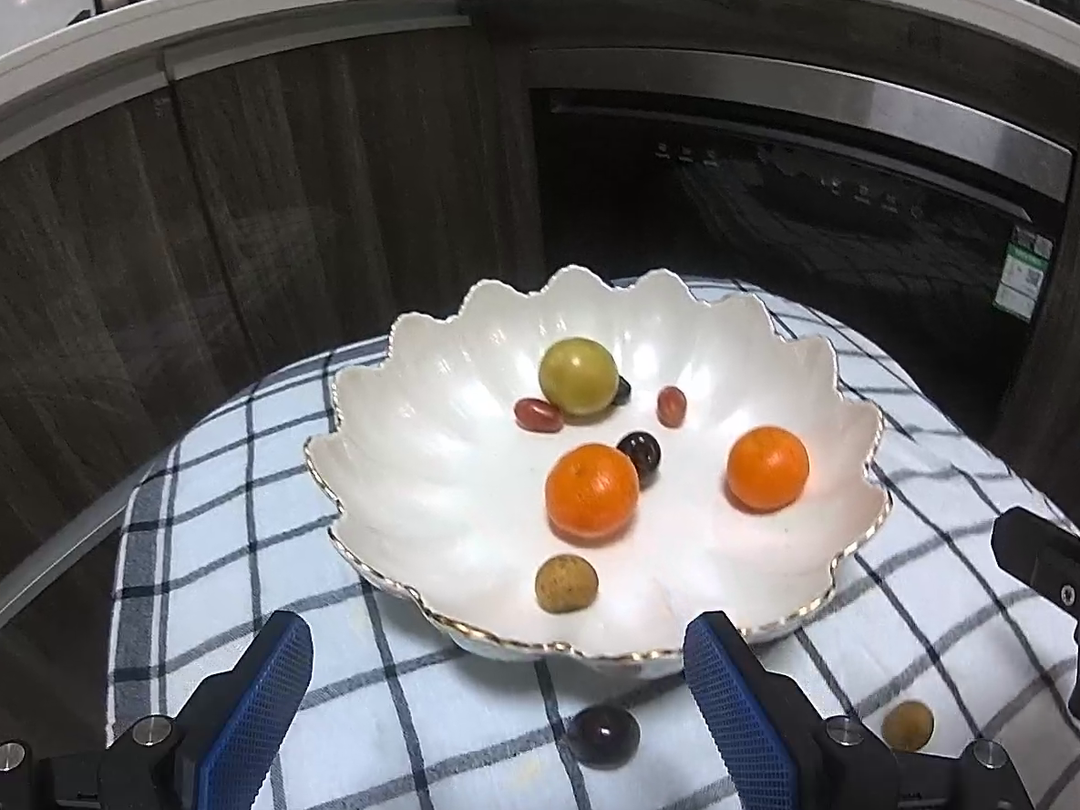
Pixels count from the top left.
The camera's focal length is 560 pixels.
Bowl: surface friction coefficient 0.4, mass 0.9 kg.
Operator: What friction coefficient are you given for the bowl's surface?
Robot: The bowl's surface friction coefficient is given as 0.4.
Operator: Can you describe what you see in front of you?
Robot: A white bowl with a wavy, gold-trimmed rim sits on a checked cloth, holding orange, green, red, brown and dark fruits. A dark fruit and a brown one lie on the cloth outside it, near my blue-padded gripper fingers. Dark wood-grain cabinets and a black glossy appliance front are behind.
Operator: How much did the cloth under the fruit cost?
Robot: I can't tell what the cloth cost from this photo.
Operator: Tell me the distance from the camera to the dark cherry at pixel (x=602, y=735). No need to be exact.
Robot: 0.19 m.
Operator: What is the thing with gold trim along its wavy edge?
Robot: A white bowl
